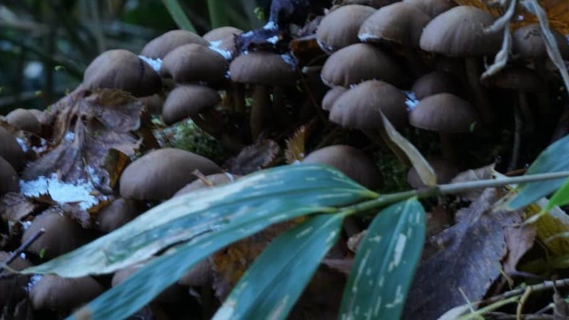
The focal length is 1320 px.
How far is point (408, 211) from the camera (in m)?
0.516
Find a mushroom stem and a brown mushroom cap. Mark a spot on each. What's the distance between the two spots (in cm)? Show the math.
Mushroom stem: pixel (478, 90), depth ≈ 64.7 cm
Brown mushroom cap: pixel (162, 173), depth ≈ 61.2 cm
Gap in the image plane ≈ 15.5 cm
Depth gap = 64.7 - 61.2 = 3.5 cm
Distance = sqrt(gap in the image plane^2 + depth gap^2) = sqrt(15.5^2 + 3.5^2) = 15.9 cm
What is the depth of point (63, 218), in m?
0.626
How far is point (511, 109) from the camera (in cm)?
67.4
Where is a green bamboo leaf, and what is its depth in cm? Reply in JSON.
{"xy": [213, 216], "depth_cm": 50.9}
